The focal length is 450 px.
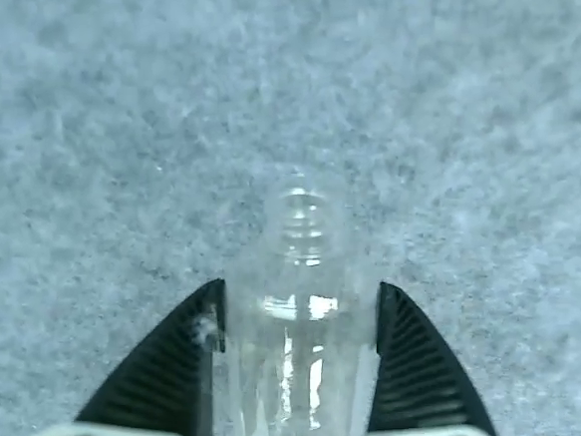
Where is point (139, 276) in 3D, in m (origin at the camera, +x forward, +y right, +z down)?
(0.149, -0.049, 0.019)

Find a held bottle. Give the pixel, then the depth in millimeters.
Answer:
[302,224], 126 millimeters

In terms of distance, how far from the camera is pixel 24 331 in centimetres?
16.9

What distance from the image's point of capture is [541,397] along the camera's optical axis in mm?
156

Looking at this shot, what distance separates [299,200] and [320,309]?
3.7cm

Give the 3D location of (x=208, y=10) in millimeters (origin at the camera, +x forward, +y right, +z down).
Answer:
(103, -19, -47)

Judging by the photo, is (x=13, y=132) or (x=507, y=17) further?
(x=13, y=132)

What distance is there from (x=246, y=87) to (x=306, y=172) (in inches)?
1.06

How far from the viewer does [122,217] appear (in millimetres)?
137

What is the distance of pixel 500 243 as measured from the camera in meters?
0.126

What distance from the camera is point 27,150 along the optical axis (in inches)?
5.06

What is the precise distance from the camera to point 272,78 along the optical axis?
11.0cm

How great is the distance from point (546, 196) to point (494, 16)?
0.049m

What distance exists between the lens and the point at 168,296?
15.2 centimetres

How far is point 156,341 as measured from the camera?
0.099 m

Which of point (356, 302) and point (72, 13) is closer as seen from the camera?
point (72, 13)

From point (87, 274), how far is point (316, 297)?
0.076 metres
